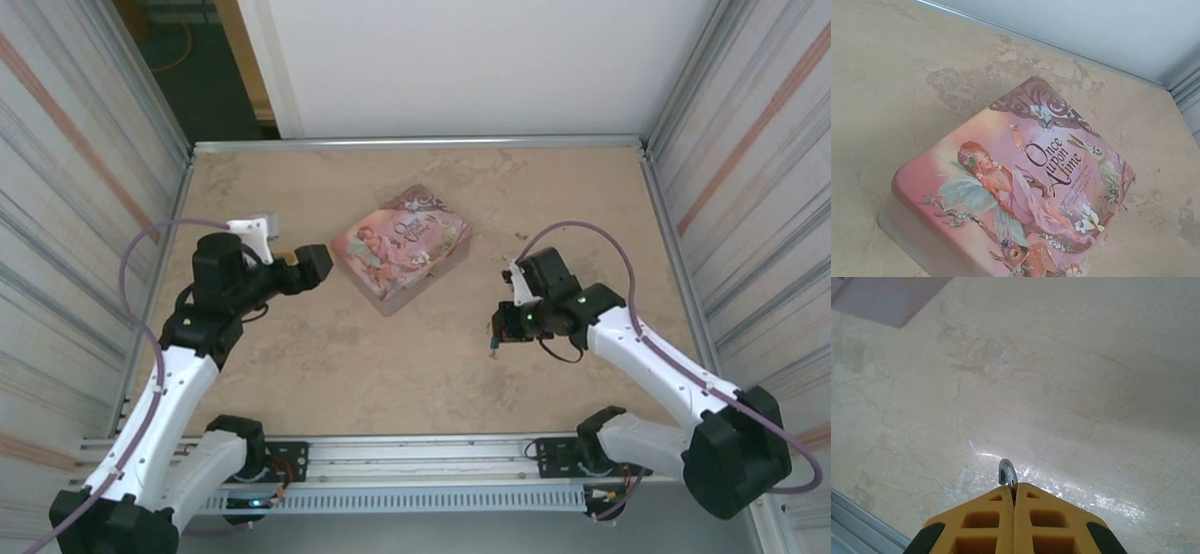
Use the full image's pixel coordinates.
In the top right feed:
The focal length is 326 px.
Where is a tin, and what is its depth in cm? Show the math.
Location: (1016, 204)
Endpoints: (945, 136), (1086, 274)
Size in pixels = sqrt((1086 - 945)**2 + (274 - 136)**2) = 197 px
Physical size ~ 17.7 cm
Distance from the camera = focal length * physical size / size in pixels = 326 * 17.7 / 197 = 29.3 cm
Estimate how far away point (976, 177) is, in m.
0.281
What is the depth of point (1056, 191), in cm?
32.8
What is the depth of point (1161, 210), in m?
0.568
